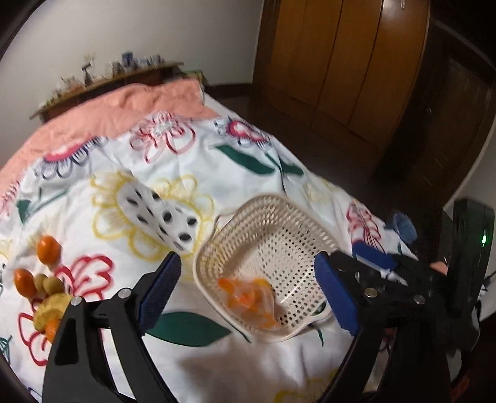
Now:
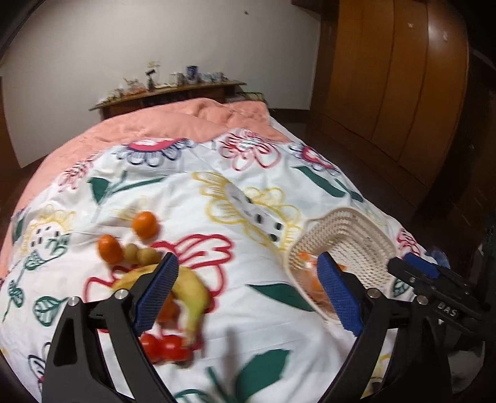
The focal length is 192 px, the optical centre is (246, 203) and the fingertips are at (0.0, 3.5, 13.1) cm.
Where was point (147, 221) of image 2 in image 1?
[46, 247]
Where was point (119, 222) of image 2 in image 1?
[30, 251]
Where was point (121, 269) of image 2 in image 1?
[38, 301]
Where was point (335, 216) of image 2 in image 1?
[255, 205]
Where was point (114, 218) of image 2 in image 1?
[26, 247]
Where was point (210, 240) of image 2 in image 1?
[93, 263]
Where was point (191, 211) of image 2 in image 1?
[80, 228]
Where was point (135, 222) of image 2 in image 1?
[39, 250]
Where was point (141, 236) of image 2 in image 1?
[46, 263]
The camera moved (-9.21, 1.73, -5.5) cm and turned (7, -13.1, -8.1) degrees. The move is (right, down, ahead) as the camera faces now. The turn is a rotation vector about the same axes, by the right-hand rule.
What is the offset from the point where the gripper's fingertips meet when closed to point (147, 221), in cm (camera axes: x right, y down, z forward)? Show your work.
Same point in image 1: (46, 247)
Lens distortion: too large to triangulate
Depth ≈ 24.3 cm
Right of the camera ≈ -14.0 cm
Down from the camera ≈ 2.6 cm
From the fingertips = (right, down, depth) − fingertips = (-14.0, 2.6, 24.3) − (0.0, 3.5, 13.1) = (-14.0, -0.9, 11.2) cm
Between the fingers? no
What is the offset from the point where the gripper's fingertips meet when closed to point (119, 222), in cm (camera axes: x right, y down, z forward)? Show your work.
Same point in image 1: (30, 251)
Lens distortion: too large to triangulate
Depth ≈ 24.7 cm
Right of the camera ≈ -19.6 cm
Down from the camera ≈ 2.9 cm
From the fingertips = (right, down, depth) − fingertips = (-19.6, 2.9, 24.7) − (0.0, 3.5, 13.1) = (-19.6, -0.6, 11.6) cm
Between the fingers? no
